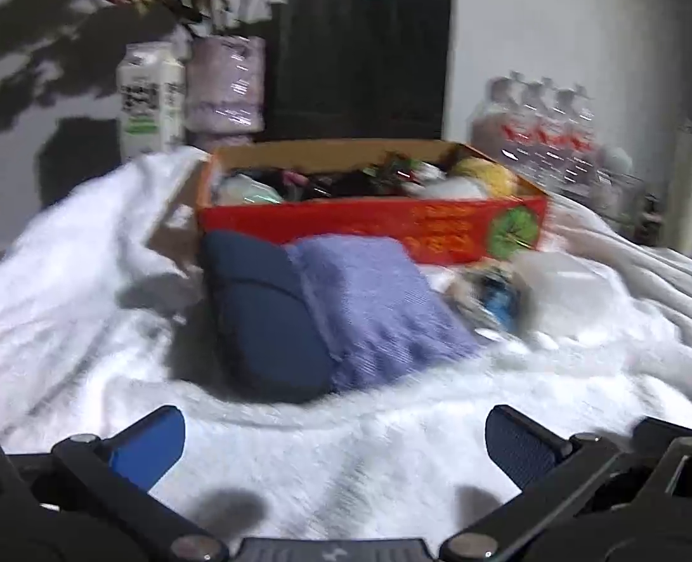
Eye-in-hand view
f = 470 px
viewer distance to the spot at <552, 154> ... 750 millimeters
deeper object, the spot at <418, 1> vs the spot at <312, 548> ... The spot at <418, 1>
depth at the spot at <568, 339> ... 329 millimeters
